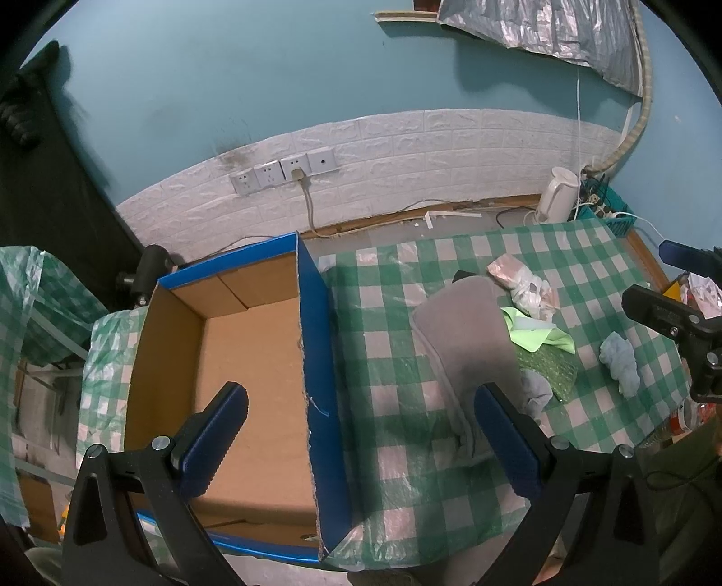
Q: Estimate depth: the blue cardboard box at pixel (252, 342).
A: 36.1 cm
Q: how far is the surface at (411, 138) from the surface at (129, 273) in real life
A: 108.3 cm
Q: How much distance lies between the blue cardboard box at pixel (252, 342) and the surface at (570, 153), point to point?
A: 126.9 cm
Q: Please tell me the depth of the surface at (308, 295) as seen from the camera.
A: 27.1 cm
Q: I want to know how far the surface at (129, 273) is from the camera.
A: 75.8 cm
